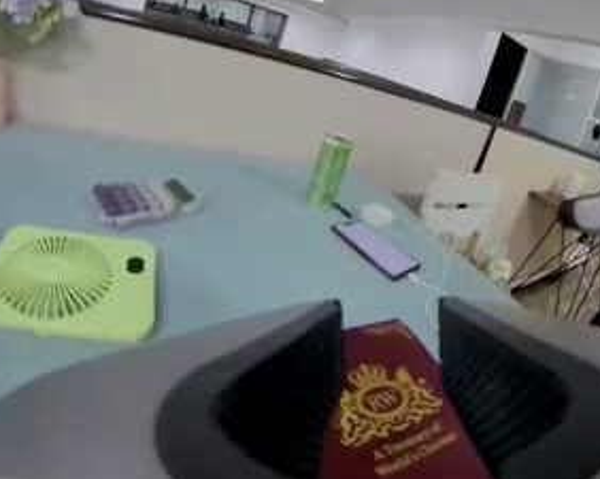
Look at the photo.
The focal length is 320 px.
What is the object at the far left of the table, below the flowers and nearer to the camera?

A light green fan

The calculator near [135, 203]: more than 10 inches from the lens or not?

Yes.

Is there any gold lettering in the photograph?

Yes, there is.

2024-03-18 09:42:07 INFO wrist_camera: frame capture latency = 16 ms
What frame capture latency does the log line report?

The reported frame capture latency is 16 ms.

Estimate the camera's range to the surface at [337, 309]. Answer in inches. Leave out the unit.

4.6

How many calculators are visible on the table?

One calculator

The surface at [445, 3] closer than the green can near [326, 167]?

No.

